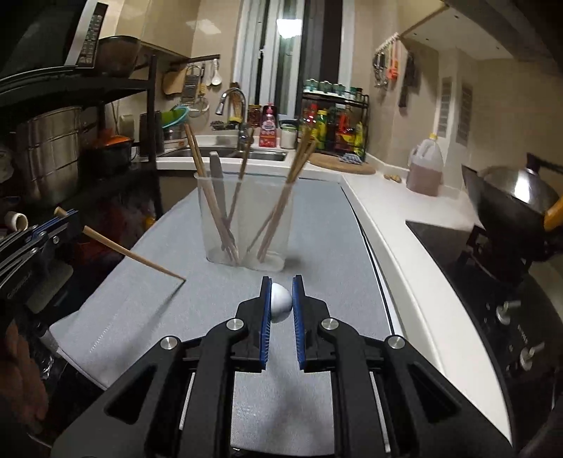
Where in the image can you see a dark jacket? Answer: No dark jacket visible
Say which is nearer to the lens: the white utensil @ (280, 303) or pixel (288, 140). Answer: The white utensil @ (280, 303)
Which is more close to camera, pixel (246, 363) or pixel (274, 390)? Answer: Pixel (246, 363)
